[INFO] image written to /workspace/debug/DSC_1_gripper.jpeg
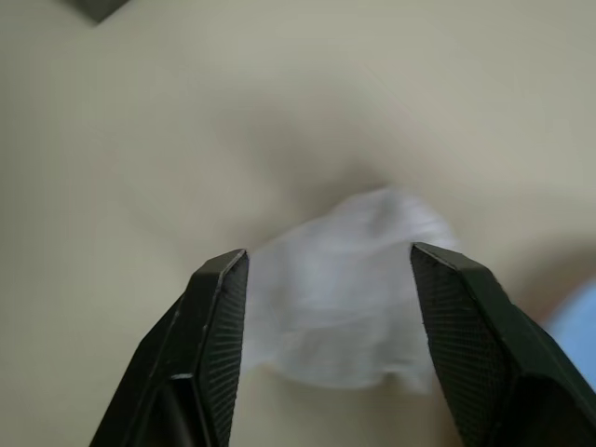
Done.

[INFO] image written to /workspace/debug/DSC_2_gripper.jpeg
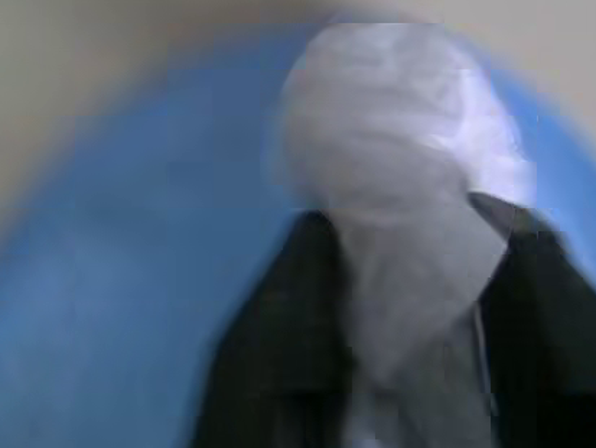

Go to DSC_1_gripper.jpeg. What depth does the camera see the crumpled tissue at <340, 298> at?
The camera is 5.4 inches from the crumpled tissue at <340, 298>.
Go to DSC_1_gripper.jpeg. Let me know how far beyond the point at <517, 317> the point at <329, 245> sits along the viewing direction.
3.2 inches.
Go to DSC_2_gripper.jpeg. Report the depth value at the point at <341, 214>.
Looks like 3.1 inches.
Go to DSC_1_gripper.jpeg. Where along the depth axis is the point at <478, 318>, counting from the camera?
Estimated at 2.6 inches.
